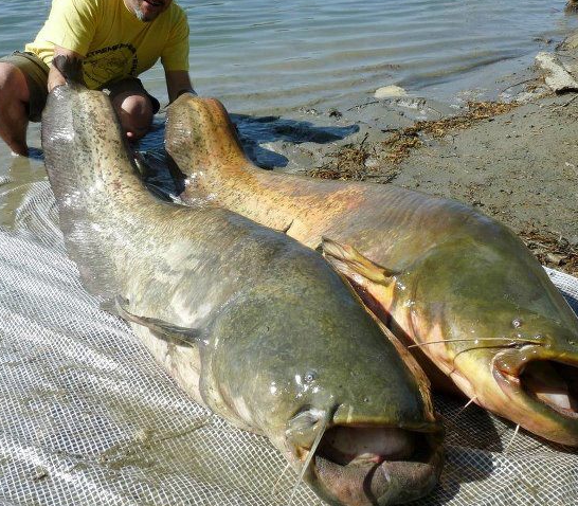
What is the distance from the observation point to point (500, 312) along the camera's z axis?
2.45 meters

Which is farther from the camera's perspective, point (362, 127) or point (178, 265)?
point (362, 127)

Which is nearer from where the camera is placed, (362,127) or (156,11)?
(156,11)

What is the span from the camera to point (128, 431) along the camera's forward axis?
2.58 meters

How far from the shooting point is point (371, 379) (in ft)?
6.88

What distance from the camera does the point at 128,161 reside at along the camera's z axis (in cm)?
394

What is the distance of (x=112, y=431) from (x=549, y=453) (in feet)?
5.13

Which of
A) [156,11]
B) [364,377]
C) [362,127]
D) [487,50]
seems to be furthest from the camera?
[487,50]

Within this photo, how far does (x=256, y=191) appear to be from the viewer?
4.11 meters

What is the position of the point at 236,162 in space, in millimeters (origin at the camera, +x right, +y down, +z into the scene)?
(-337, -585, 4501)

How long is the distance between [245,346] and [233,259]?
506 millimetres

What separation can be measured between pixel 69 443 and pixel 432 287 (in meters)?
1.44

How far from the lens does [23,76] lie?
17.3 ft

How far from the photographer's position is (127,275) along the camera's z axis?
3288 mm

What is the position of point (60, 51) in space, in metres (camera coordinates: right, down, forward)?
(-1.54, -1.36, 4.75)

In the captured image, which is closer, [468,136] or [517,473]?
[517,473]

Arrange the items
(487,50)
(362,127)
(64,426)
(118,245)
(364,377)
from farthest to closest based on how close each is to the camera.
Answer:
(487,50) → (362,127) → (118,245) → (64,426) → (364,377)

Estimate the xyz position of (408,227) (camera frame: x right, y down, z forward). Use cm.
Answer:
(52, -11, 304)

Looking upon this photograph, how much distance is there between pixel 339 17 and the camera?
10.4 metres

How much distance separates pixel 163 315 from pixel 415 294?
3.40 feet

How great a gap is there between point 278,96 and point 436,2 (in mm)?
6075

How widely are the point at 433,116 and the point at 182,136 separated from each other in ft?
8.99

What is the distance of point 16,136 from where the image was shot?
5.45 metres
